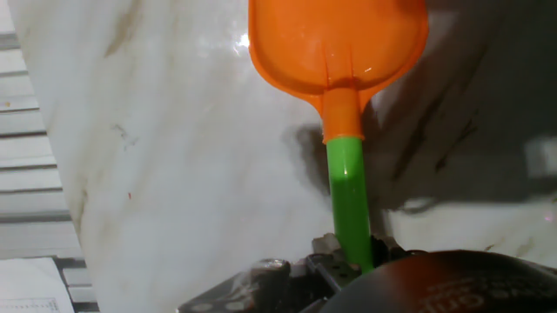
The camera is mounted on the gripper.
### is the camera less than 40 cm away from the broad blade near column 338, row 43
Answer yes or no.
yes

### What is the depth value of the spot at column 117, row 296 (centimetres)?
34.0 cm

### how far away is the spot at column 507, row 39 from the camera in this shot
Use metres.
0.243 m

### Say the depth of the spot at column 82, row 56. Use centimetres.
27.7 cm

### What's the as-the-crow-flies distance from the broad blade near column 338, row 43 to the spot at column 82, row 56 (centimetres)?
18.7 cm

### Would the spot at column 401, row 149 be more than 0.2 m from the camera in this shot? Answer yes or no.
yes

